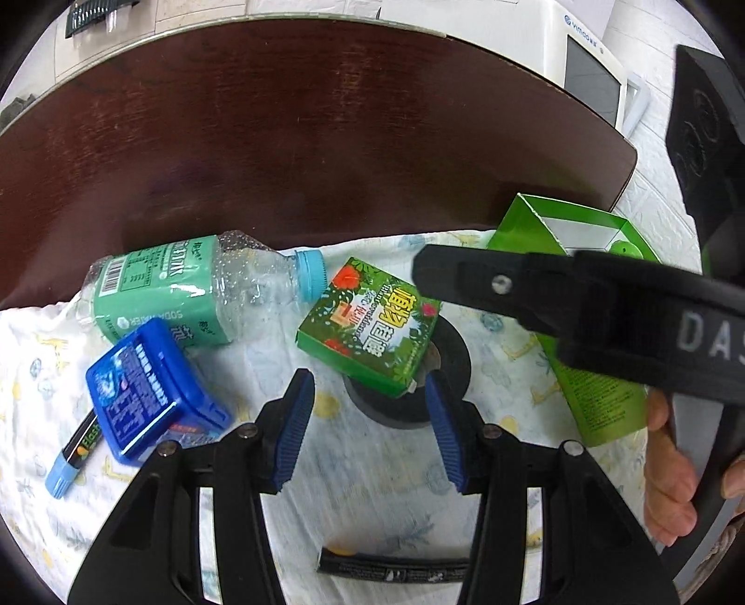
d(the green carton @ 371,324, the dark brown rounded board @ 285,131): 10.7 centimeters
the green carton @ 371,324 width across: 5.8 centimeters
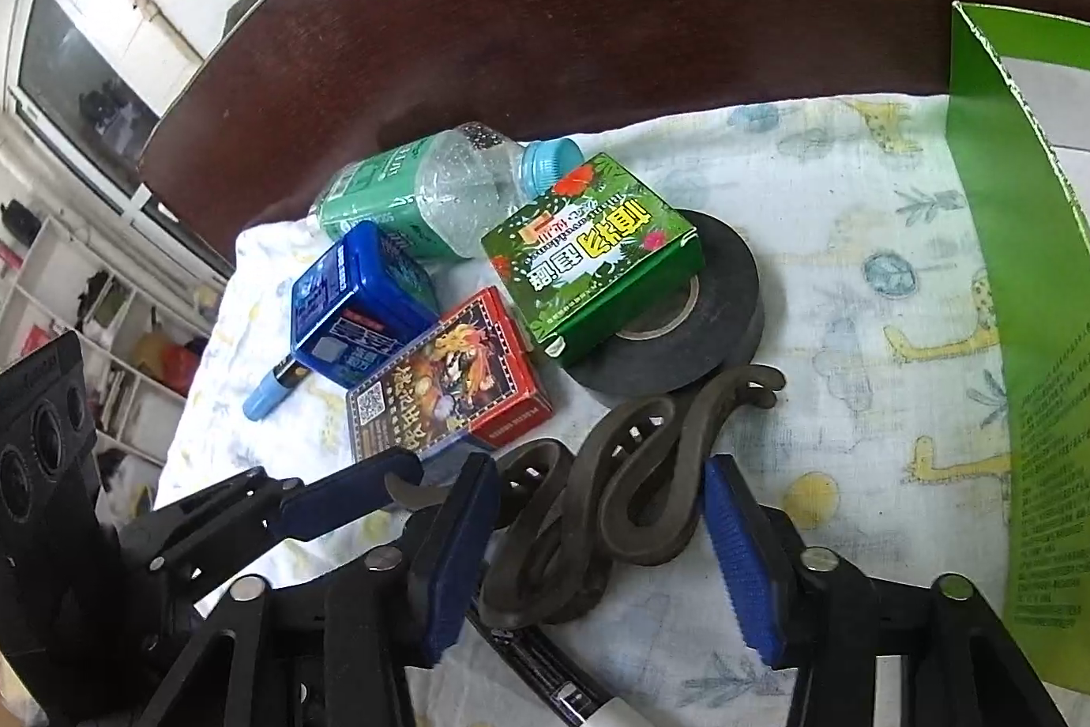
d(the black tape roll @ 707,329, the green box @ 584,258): 4.3 centimeters
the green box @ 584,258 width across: 5.7 centimeters
